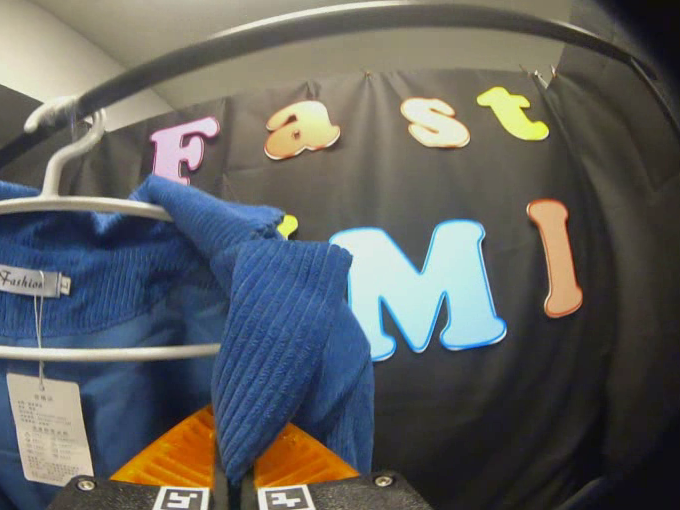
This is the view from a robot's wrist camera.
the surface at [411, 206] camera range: 0.725 m
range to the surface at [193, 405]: 0.163 m
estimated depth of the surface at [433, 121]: 0.822 m
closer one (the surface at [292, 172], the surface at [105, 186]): the surface at [292, 172]
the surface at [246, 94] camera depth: 1.004 m
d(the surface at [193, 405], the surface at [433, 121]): 0.921 m
